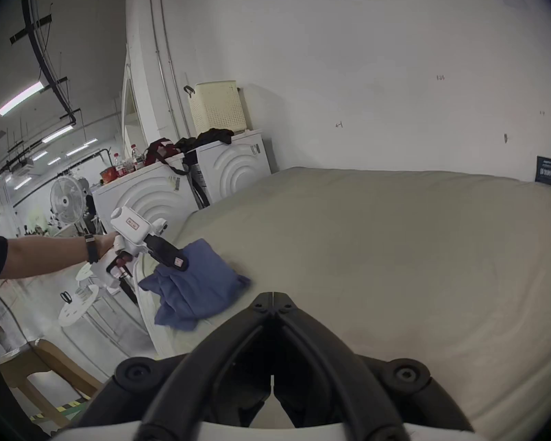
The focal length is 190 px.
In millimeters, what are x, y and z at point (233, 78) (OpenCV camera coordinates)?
(-378, -1274, 1425)

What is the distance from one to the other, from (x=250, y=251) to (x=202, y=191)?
833mm

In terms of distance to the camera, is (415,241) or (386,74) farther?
(386,74)

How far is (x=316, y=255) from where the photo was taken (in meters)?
0.46

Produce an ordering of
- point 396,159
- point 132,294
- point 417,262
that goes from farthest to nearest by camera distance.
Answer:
point 132,294 → point 396,159 → point 417,262

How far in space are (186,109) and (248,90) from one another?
30.54 inches

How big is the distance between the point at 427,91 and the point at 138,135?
4.64 meters

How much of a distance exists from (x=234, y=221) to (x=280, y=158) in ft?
3.12

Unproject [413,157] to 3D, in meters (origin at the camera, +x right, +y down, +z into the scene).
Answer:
(0.741, -0.328, 0.840)

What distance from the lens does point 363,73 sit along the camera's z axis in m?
0.79

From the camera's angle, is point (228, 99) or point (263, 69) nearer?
point (263, 69)

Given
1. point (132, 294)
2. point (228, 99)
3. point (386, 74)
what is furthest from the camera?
point (228, 99)

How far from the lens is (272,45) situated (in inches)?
40.28

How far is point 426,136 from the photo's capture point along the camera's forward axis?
73.4 cm

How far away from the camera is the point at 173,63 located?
1436 mm

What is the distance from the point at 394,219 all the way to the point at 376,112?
72.6 centimetres

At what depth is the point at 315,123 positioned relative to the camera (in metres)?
1.17

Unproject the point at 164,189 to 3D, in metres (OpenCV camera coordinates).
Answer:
(-0.621, -0.167, 0.964)

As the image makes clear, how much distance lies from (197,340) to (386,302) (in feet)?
1.15

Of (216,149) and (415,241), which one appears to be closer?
(415,241)

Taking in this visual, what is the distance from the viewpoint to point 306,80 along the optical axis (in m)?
1.03

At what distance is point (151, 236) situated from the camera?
0.41m

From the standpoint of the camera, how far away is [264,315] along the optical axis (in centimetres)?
8.3
